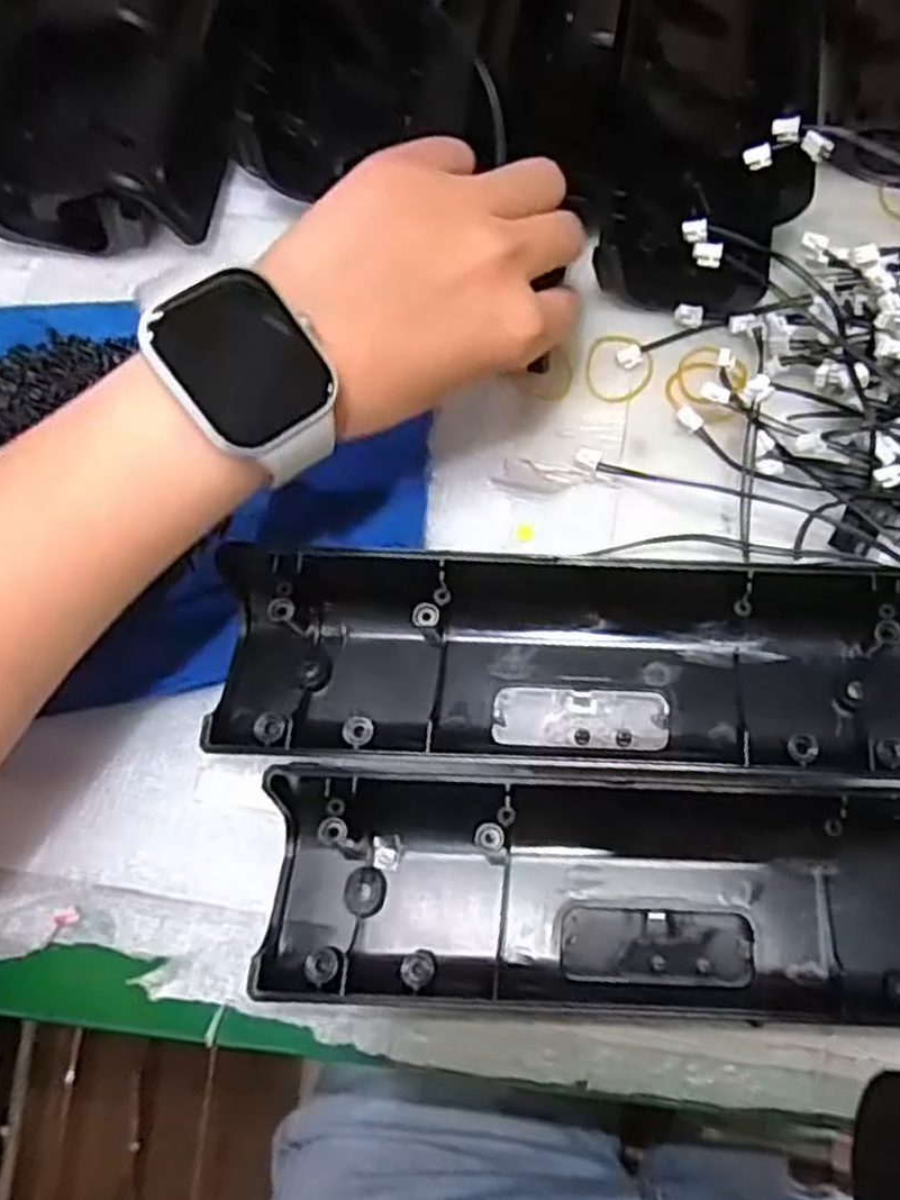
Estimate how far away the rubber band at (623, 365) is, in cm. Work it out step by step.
Edges: (582, 369), (653, 369)
Physical size ~ 2.9 cm
Size in the image = 653 - 582 = 71 px
Focal length ~ 870 px
Distance = focal length * physical size / size in the image = 870 * 2.9 / 71 = 35.5 cm
